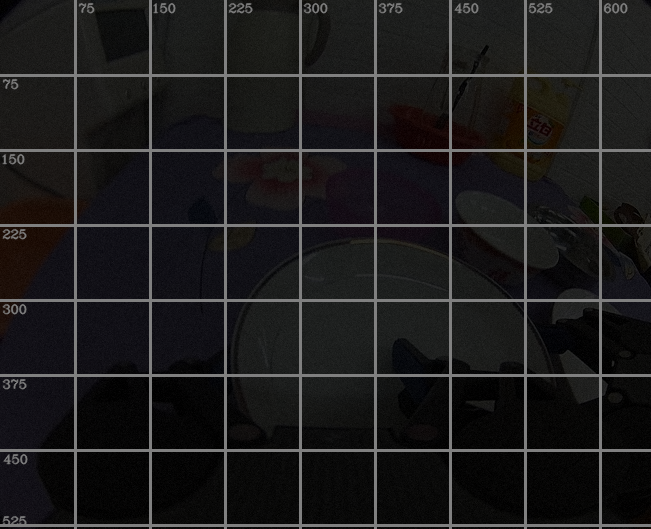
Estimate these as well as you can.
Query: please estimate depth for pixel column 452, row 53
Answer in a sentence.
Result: The image puts pixel column 452, row 53 at a depth of 14 in.
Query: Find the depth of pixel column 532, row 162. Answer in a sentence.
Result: Looking through the camera, pixel column 532, row 162 is about 20 in away.
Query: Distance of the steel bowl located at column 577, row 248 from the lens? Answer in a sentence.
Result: Relative to the camera, the steel bowl located at column 577, row 248 sits at a depth of 12 in.
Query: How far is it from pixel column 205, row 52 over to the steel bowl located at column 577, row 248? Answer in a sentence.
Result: Measured in 3D, the distance from pixel column 205, row 52 to the steel bowl located at column 577, row 248 is 27 in.
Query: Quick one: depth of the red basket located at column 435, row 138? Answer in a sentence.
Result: In this image, the depth of the red basket located at column 435, row 138 is roughly 16 in.
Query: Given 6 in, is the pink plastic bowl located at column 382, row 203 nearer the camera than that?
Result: No
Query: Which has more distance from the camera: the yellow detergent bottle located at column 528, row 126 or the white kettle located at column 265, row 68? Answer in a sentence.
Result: Between the white kettle located at column 265, row 68 and the yellow detergent bottle located at column 528, row 126, the object deeper in the scene is the yellow detergent bottle.
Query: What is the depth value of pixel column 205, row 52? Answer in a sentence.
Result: The camera is separated from pixel column 205, row 52 by 17 in.
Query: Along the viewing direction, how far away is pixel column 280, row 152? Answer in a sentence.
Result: Looking through the camera, pixel column 280, row 152 is about 15 in away.
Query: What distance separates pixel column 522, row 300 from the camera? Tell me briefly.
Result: The depth of pixel column 522, row 300 is 10 in.
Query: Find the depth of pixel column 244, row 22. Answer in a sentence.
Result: From the lens, pixel column 244, row 22 is about 13 in away.
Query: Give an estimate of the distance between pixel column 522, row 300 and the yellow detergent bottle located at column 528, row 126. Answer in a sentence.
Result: The distance from pixel column 522, row 300 to the yellow detergent bottle located at column 528, row 126 is 17 in.
